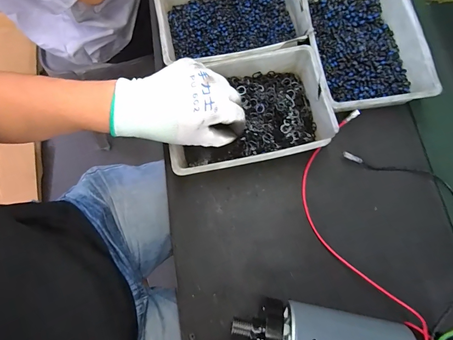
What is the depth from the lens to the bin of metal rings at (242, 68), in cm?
41.0
